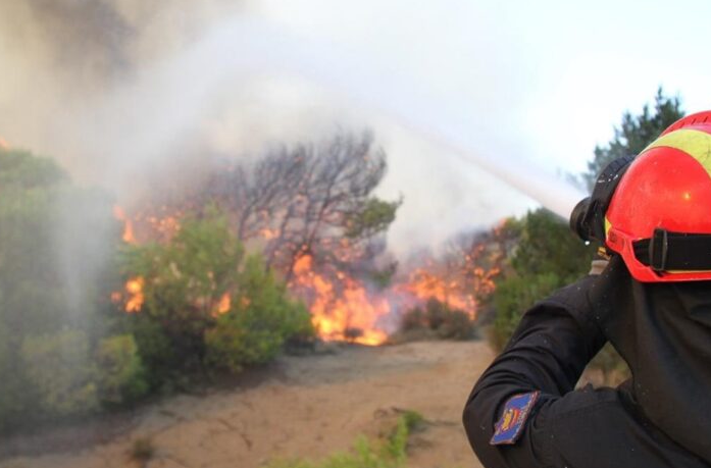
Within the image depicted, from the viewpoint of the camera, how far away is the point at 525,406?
1.19 m

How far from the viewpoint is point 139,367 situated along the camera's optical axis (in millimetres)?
8588

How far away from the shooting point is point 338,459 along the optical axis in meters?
4.46

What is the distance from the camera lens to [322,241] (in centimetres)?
1725

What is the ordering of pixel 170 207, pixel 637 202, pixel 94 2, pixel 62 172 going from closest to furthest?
pixel 637 202 → pixel 62 172 → pixel 94 2 → pixel 170 207

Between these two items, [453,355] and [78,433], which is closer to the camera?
[78,433]

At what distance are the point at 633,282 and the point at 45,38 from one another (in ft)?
39.7

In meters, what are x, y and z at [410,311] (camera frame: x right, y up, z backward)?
(1.51, -2.12, -17.15)

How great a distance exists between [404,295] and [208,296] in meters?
9.58

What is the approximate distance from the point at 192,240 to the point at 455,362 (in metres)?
5.25

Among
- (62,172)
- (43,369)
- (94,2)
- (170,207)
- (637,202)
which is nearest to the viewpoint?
(637,202)

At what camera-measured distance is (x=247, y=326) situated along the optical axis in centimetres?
1033

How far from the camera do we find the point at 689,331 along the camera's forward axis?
106cm

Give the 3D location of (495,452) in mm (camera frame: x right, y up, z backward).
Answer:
(273, -427, -1225)

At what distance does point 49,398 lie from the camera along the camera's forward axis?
24.4ft

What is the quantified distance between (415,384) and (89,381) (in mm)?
4737

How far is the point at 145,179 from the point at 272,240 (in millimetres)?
3939

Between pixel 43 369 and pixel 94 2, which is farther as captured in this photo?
pixel 94 2

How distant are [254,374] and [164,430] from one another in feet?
7.93

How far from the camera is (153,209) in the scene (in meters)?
14.3

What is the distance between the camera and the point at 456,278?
19923 millimetres

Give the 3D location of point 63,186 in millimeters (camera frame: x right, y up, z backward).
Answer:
(-3956, 650, -8490)

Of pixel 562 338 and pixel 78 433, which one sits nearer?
pixel 562 338
